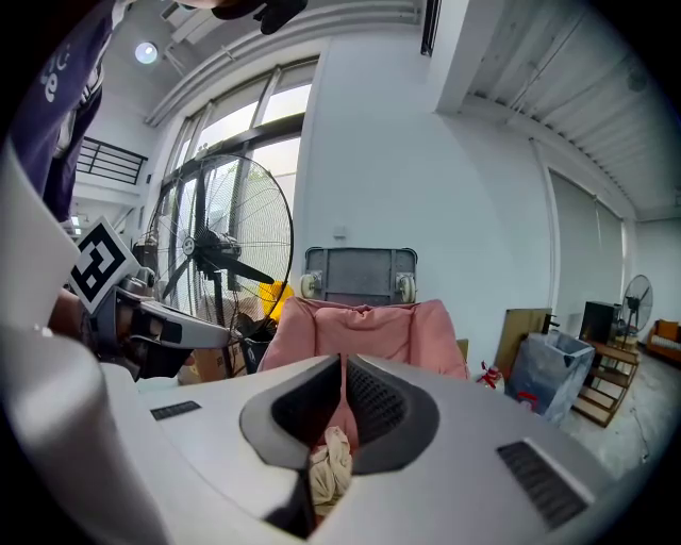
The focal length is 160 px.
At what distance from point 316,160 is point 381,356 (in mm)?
1427

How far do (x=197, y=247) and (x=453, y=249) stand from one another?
1475 mm

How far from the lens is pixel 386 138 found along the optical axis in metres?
1.08

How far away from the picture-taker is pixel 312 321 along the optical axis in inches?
24.05

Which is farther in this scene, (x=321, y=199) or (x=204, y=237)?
(x=321, y=199)

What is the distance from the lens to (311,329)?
594mm

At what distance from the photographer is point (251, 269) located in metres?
0.52

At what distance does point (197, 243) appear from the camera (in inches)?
18.70

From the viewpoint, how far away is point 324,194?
1161mm

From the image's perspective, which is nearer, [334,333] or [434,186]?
[334,333]

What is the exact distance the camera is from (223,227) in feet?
1.95

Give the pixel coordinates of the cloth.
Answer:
[330,463]

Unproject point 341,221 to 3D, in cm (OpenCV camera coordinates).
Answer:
(-2.1, -37.6, 115.3)

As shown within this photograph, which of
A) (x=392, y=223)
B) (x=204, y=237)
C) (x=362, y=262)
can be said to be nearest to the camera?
(x=204, y=237)

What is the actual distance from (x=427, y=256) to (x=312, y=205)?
0.94 metres

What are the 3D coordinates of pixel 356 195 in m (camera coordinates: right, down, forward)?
(0.098, -0.578, 1.128)

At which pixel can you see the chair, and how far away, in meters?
[362, 330], 0.574 meters

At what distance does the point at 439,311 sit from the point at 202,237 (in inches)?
38.04

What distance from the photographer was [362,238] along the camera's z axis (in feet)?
3.73
